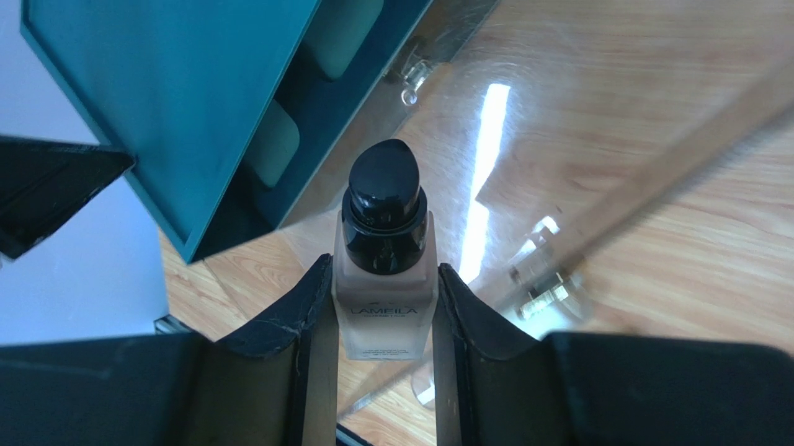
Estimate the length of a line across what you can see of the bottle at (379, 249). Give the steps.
Physical span ~ 2.8 cm
Edges: (334, 249), (435, 249)
Span in pixels = 435 - 334 = 101 px
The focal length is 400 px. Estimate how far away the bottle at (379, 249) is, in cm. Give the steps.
Distance from the camera = focal length * physical span / span in pixels = 400 * 2.8 / 101 = 11.1 cm
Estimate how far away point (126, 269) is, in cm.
60.9
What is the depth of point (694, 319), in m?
0.257
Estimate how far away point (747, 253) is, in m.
0.232
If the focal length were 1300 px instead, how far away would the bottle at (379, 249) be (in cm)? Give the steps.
Distance from the camera = focal length * physical span / span in pixels = 1300 * 2.8 / 101 = 36.0 cm
